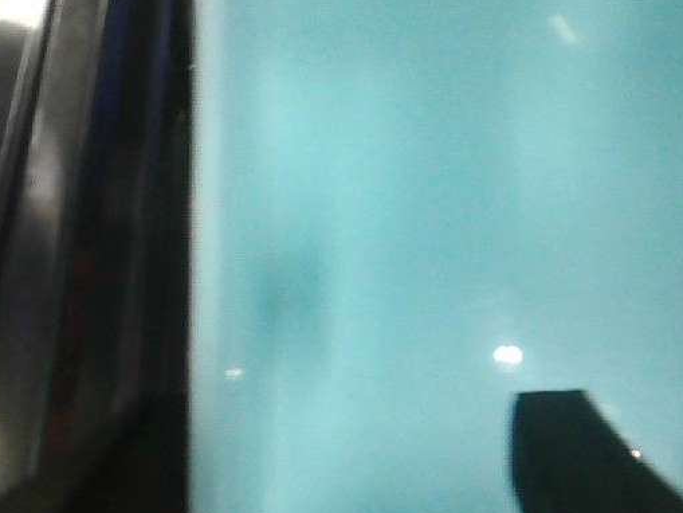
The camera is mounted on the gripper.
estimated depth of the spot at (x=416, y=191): 22cm
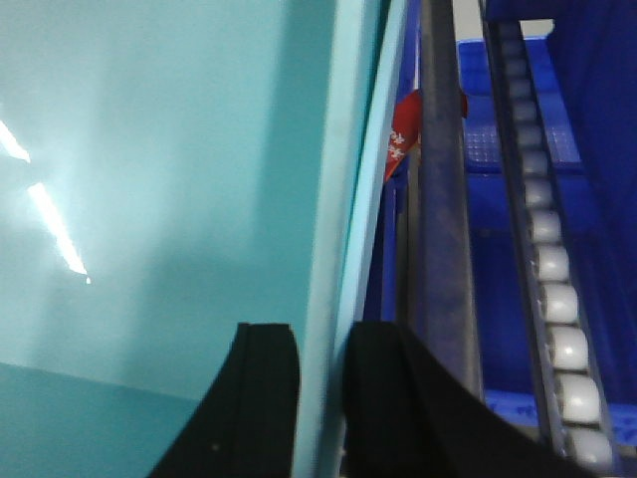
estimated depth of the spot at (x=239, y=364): 9cm
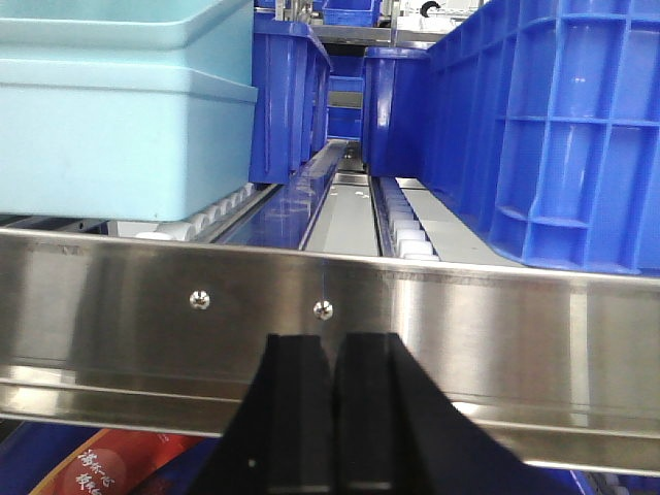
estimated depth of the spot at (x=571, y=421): 23cm
